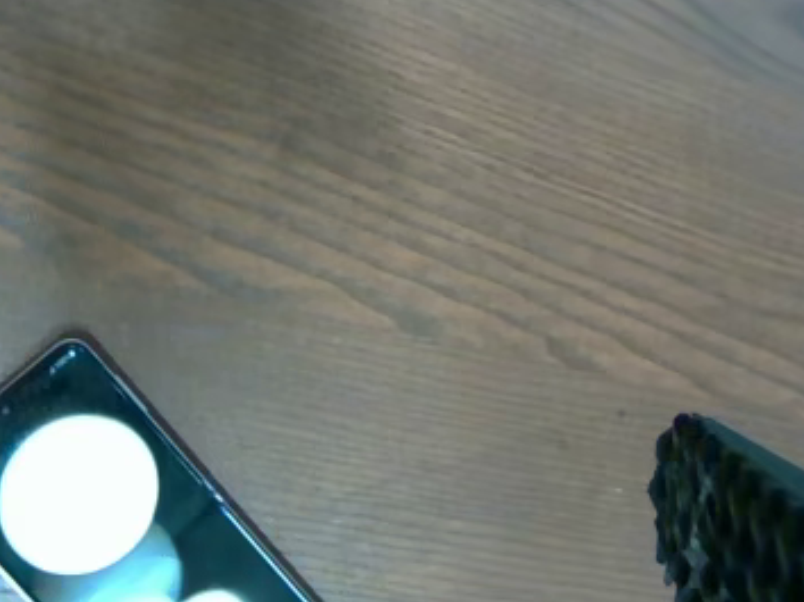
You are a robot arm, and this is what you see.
How far does the phone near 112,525 sit to either side of the jaws?
(1) 7.6 cm right
(2) 7.6 cm left
Answer: 2
If the gripper moves 7 cm in the direction it points, is it still short of the phone, or not?
(1) Yes
(2) No
Answer: 1
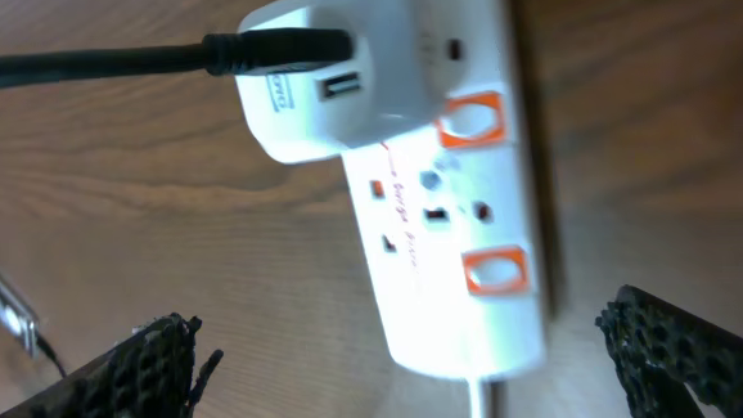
How far does the white adapter near 324,111 sit to either side of the jaws (cm)?
Answer: 1.7 cm left
If the gripper moves 2 cm in the direction it points, is it still short of the white adapter near 324,111, or not?
(1) Yes
(2) No
Answer: 1
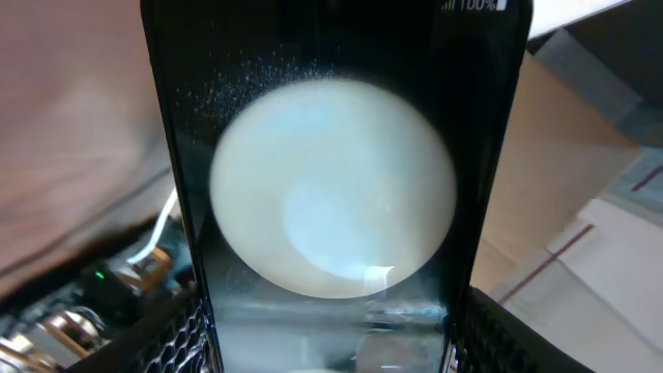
How far does the black rectangular phone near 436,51 sit to either side of the jaws?
(1) 2.1 cm right
(2) 2.1 cm left
Answer: 1
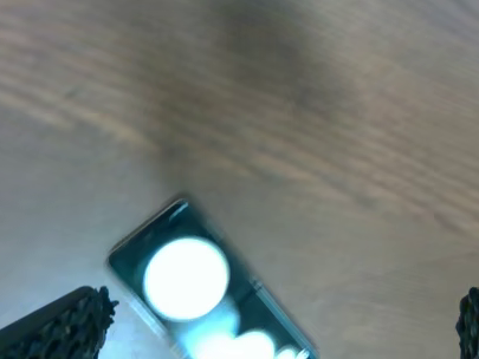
How far does the phone sit to either side of the jaws?
(1) 6.7 cm right
(2) 6.7 cm left
Answer: 2
